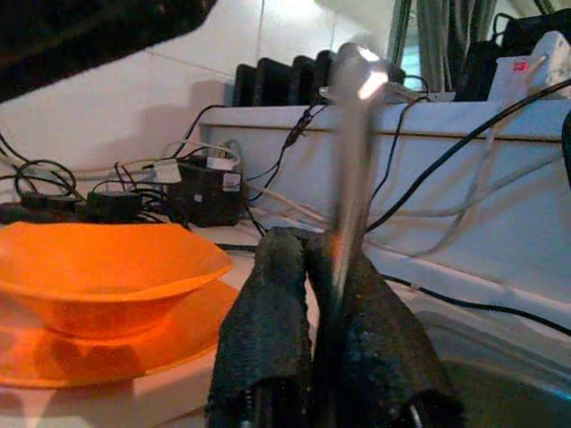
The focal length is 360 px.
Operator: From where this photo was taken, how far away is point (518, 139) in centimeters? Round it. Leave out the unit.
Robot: 36
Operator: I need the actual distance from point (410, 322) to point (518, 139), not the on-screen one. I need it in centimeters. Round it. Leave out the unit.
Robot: 38
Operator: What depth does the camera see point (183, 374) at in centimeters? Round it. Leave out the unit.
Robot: 24
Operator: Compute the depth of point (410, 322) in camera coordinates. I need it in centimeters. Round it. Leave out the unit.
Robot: 6
